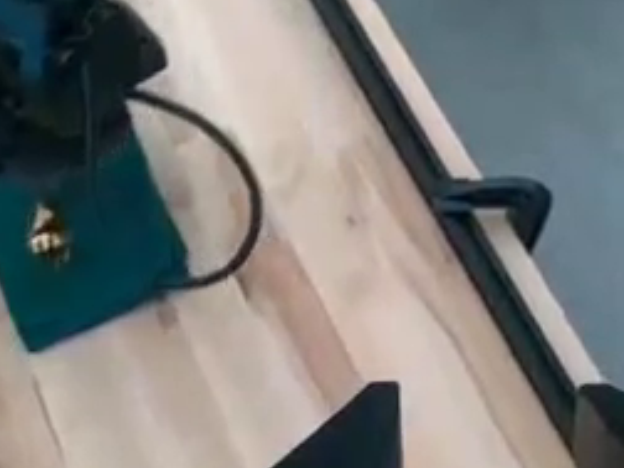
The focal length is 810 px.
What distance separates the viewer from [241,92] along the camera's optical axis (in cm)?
60.5

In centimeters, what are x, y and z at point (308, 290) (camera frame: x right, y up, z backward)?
(-0.1, -3.8, -53.8)

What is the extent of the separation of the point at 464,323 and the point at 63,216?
274 mm

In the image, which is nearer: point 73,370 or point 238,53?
point 73,370

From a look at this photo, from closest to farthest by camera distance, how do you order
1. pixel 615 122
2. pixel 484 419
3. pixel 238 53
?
pixel 484 419, pixel 238 53, pixel 615 122

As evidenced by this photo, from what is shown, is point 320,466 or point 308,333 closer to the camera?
point 320,466

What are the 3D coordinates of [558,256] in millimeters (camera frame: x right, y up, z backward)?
(447, -40, -1414)

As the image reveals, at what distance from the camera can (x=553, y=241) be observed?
1.427 metres

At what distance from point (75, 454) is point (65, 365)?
57 mm

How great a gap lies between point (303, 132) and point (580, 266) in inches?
37.84

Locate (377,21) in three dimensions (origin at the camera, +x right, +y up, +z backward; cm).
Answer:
(5.2, 16.1, -62.1)

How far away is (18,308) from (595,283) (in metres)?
1.098

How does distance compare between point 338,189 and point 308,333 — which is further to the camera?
point 338,189

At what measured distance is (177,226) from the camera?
1.840ft

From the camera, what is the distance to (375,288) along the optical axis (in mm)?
536

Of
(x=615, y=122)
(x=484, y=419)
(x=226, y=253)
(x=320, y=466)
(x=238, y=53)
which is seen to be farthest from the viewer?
(x=615, y=122)

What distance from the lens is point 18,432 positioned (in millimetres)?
506

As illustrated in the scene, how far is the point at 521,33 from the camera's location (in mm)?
1627

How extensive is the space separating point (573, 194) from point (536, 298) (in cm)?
101.3

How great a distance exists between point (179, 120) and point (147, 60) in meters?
0.105

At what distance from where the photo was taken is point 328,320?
528 mm

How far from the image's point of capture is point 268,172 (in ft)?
1.891

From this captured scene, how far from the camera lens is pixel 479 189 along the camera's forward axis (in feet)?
1.733
